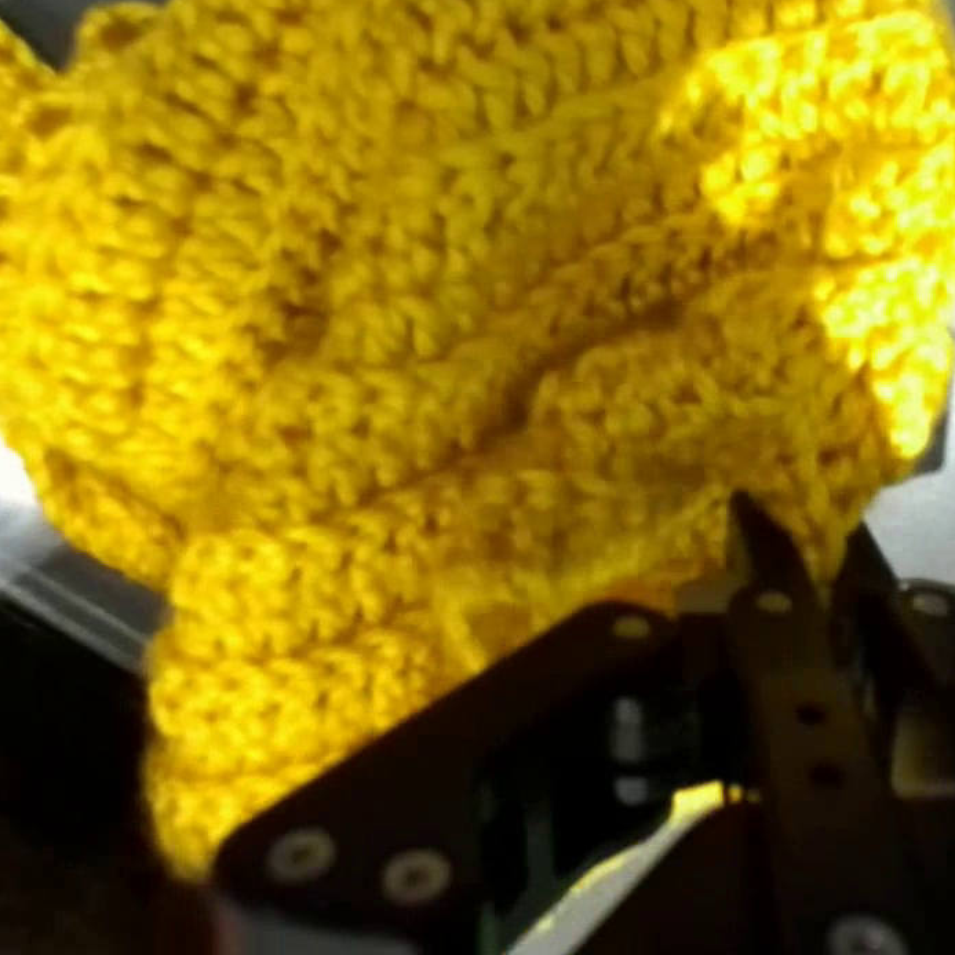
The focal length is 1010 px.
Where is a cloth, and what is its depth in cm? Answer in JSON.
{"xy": [451, 281], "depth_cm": 15.2}
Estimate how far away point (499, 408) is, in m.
0.156
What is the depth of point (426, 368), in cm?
15.4
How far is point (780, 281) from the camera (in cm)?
15.0
